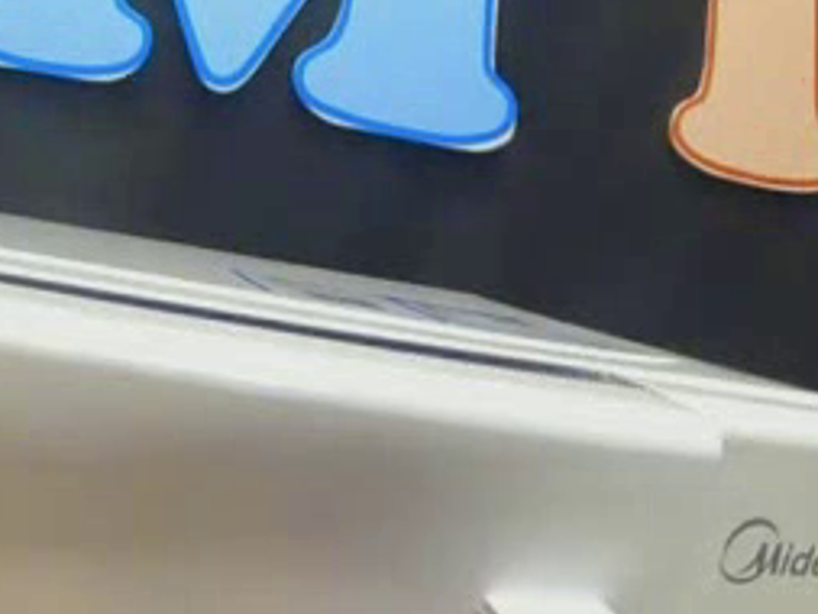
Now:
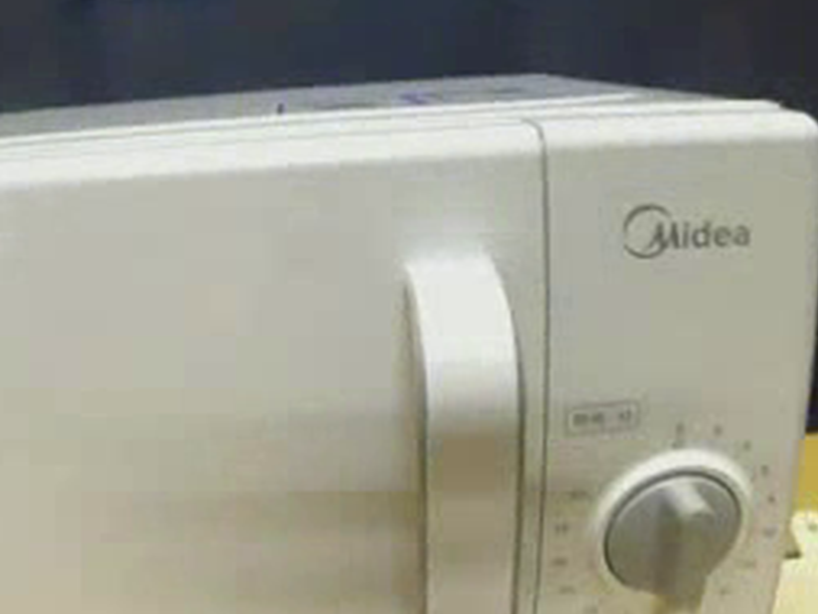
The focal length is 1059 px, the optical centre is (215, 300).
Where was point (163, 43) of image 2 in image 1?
[40, 153]
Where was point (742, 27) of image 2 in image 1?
[657, 281]
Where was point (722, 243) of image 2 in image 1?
out of view
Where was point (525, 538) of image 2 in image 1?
out of view
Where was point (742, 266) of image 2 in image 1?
out of view
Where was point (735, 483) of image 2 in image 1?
out of view
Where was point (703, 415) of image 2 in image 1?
out of view
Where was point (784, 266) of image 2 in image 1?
out of view
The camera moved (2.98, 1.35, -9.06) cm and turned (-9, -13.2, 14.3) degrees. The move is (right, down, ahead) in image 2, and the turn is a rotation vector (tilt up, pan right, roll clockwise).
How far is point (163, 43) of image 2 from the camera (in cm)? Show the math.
Match in image 1: (40, 153)
Lens distortion: too large to triangulate
Estimated depth ~ 66.9 cm
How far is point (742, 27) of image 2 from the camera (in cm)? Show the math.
Match in image 1: (657, 281)
Lens distortion: too large to triangulate
Estimated depth ~ 65.1 cm
